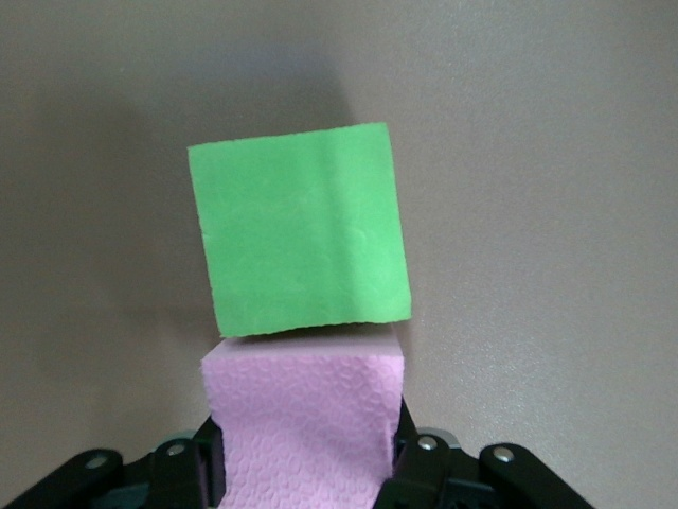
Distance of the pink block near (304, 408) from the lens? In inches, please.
Depth: 4.6 in.
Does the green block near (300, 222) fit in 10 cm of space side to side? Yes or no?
Yes
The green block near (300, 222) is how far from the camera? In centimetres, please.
About 12.1 cm.
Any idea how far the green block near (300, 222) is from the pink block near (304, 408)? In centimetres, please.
About 5.4 cm apart.
